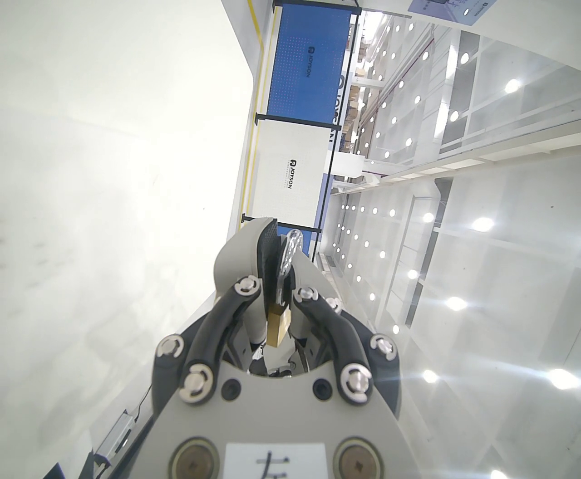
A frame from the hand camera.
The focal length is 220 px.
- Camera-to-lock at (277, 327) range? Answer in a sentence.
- It's roughly 0.4 ft from the lens.
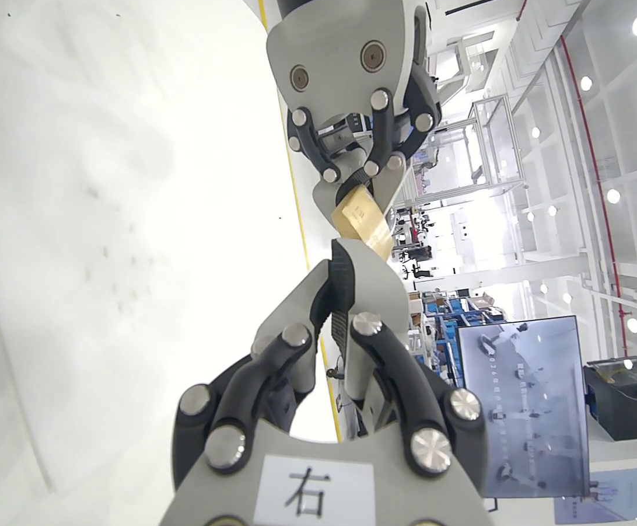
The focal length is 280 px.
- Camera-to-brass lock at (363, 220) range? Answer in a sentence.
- It's roughly 0.5 ft from the lens.
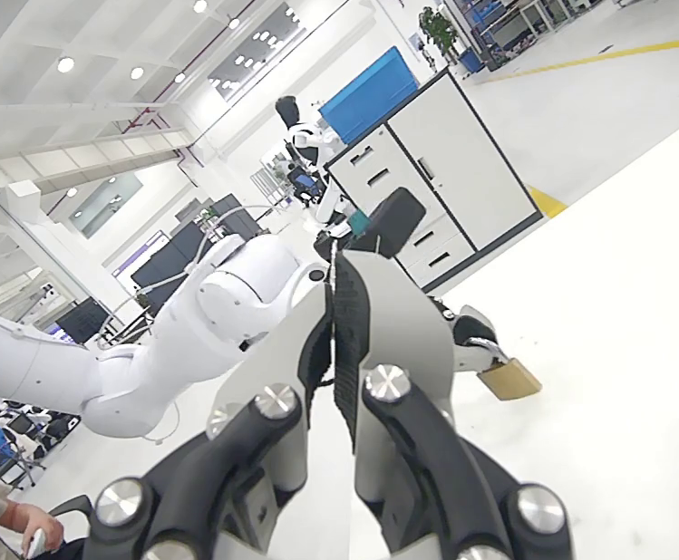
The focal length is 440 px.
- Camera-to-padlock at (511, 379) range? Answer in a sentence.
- It's roughly 1.4 ft from the lens.
